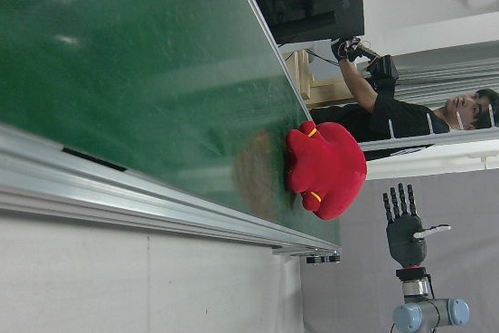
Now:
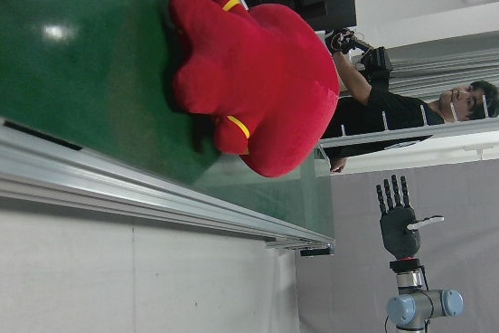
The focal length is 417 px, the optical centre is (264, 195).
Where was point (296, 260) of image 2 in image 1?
[301, 266]
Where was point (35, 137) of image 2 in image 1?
[87, 162]
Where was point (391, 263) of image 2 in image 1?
[398, 271]
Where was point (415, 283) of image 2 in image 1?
[421, 292]
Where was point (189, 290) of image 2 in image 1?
[200, 298]
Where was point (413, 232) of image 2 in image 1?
[419, 240]
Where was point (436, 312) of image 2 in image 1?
[442, 321]
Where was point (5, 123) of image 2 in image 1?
[64, 149]
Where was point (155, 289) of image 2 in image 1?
[168, 296]
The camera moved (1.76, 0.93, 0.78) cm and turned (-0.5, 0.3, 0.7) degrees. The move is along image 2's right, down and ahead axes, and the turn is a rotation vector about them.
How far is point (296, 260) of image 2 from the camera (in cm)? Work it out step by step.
In image 1: (301, 266)
Lens distortion: small
With the camera's turn undone = (301, 266) rotated by (0.5, -0.3, -0.7) degrees = (300, 262)
Disparity in x = 300 - 296 = 4 px, too small to triangulate
Depth ~ 170.8 cm
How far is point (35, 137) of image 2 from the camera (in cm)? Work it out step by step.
In image 1: (87, 162)
Lens distortion: small
With the camera's turn undone = (87, 162) rotated by (0.5, -0.3, -0.7) degrees = (84, 160)
Disparity in x = 84 - 35 = 49 px
Pixels from centre = 84 - 264 = -180 px
Depth = (focal length * move right - pixels from centre * move ahead) / disparity = (417 * 1.76 - (-180) * 0.78) / 49 = (733.92 - (-140.4)) / 49 = 874.32 / 49 = 17.8 cm
